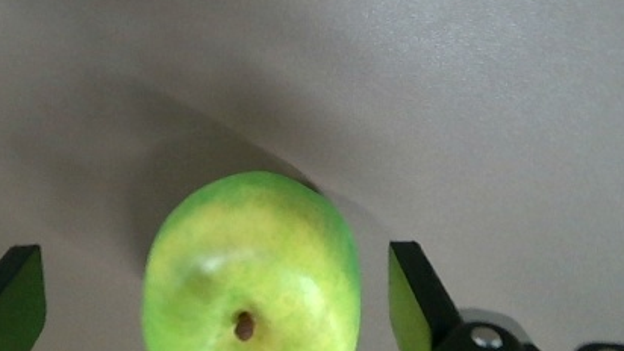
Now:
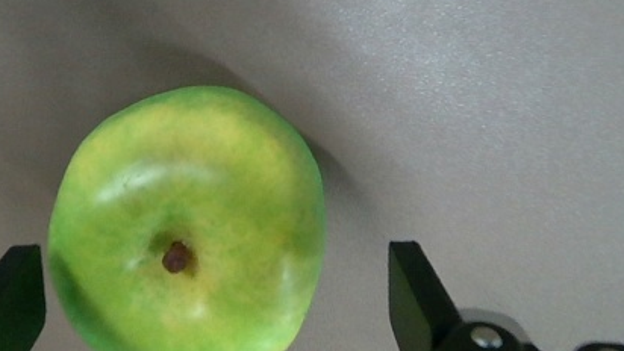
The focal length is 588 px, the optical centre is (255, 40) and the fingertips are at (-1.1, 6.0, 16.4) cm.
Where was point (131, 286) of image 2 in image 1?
out of view
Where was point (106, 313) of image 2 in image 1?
out of view
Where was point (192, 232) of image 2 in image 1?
[253, 306]
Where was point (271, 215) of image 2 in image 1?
[313, 284]
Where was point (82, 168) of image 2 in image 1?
[158, 269]
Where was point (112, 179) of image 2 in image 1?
[184, 274]
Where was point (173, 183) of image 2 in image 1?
[231, 272]
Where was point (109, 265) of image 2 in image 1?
[194, 343]
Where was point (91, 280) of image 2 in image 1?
out of view
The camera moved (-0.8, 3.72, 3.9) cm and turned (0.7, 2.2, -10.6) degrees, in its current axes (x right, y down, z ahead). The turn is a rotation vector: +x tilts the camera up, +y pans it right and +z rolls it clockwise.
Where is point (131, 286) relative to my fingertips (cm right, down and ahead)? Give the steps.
Same point in image 1: out of view, so can't triangulate
Depth: about 14.4 cm
Right of the camera = (x - centre x) * depth / focal length = (131 - 255) * 14.4 / 588 = -3.0 cm
Down from the camera = (y - centre y) * depth / focal length = (286 - 40) * 14.4 / 588 = 6.0 cm
From the fingertips = (right, down, depth) - fingertips = (-3.0, 6.0, 14.4) - (-1.1, 6.0, 16.4) = (-1.9, 0.0, -2.0) cm
If I closed now, would that point be between the fingertips? yes
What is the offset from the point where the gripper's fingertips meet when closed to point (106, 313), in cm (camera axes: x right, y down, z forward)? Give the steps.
Same point in image 1: out of view, so can't triangulate
Depth: about 14.4 cm
Right of the camera = (x - centre x) * depth / focal length = (106 - 255) * 14.4 / 588 = -3.6 cm
Down from the camera = (y - centre y) * depth / focal length = (313 - 40) * 14.4 / 588 = 6.7 cm
From the fingertips = (right, down, depth) - fingertips = (-3.6, 6.7, 14.4) - (-1.1, 6.0, 16.4) = (-2.5, 0.7, -2.0) cm
If I closed now, would that point be between the fingertips? maybe
